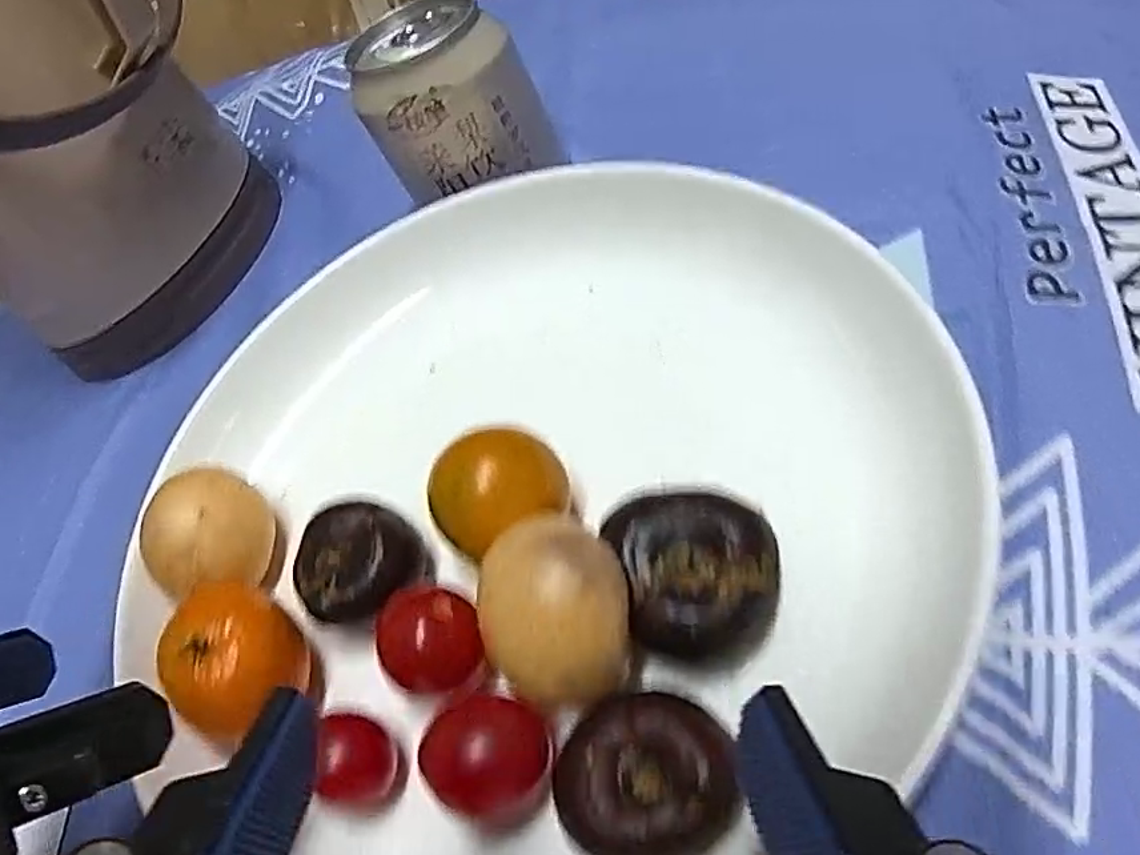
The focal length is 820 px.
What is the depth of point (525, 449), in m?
0.215
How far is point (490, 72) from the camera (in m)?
0.263
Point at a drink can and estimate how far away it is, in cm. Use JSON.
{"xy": [453, 96], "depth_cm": 26.1}
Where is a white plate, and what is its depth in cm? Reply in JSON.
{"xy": [646, 316], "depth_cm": 26.1}
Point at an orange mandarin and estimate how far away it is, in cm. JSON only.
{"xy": [229, 658], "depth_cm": 20.7}
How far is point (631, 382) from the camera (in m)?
0.251
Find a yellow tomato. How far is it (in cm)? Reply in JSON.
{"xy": [500, 489], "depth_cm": 21.0}
